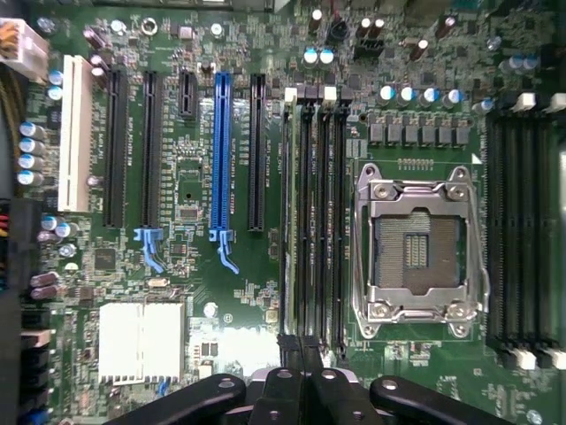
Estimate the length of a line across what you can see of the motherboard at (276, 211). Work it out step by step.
Real span ≈ 30.9 cm
Opposite edges: (42, 212), (558, 211)
Apparent span = √((558 - 42)² + (212 - 211)²) = 516 px
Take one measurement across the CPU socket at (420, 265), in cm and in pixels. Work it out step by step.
Real span ≈ 8.4 cm
Opposite edges: (420, 181), (420, 322)
Apparent span = 322 - 181 = 141 px
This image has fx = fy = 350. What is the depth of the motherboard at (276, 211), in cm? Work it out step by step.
Depth = focal length × real span / apparent span = 350 × 30.9 / 516 = 21.0 cm
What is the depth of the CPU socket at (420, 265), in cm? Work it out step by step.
Depth = focal length × real span / apparent span = 350 × 8.4 / 141 = 20.9 cm
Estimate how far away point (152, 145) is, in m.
0.202
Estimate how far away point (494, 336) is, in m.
0.207
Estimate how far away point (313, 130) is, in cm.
20.8
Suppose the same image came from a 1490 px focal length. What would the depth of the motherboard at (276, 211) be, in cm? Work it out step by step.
Depth = focal length × real span / apparent span = 1490 × 30.9 / 516 = 89.2 cm
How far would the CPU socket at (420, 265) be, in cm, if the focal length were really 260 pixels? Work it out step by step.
Depth = focal length × real span / apparent span = 260 × 8.4 / 141 = 15.5 cm
